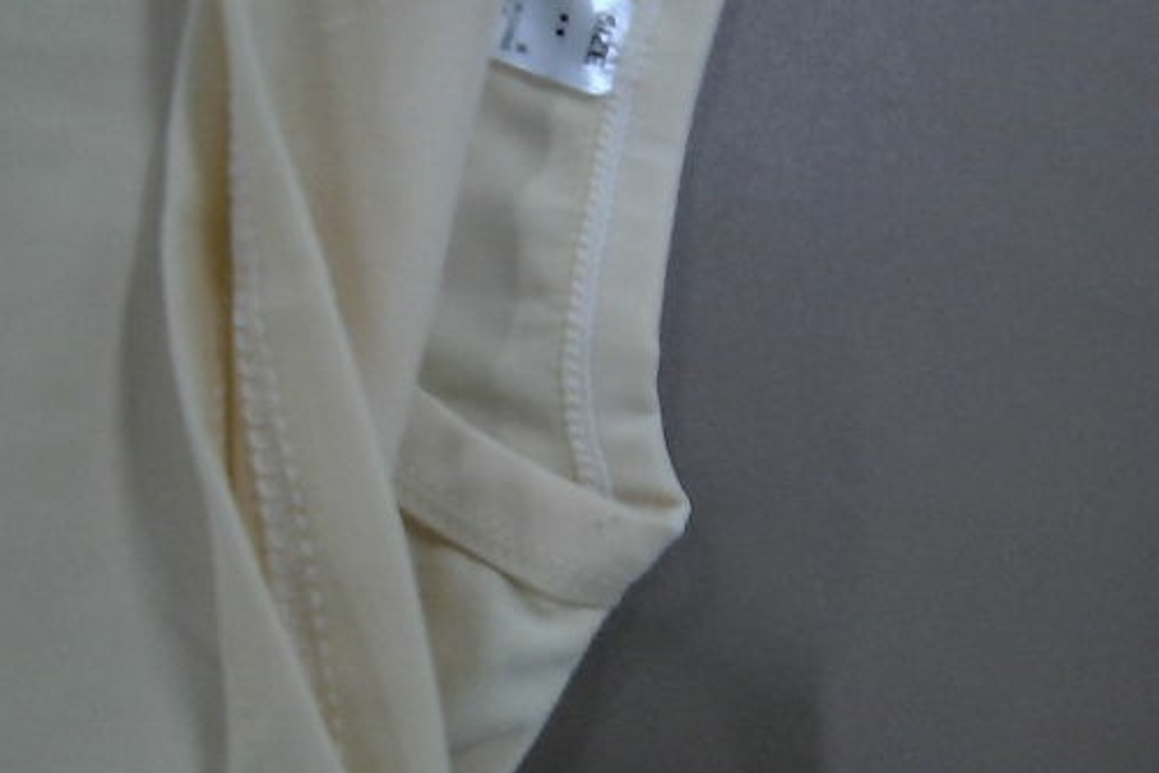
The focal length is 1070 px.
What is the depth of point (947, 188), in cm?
20.4
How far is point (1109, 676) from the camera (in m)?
0.20
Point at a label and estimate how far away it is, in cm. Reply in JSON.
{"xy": [563, 21], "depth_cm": 18.5}
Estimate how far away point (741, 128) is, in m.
0.20
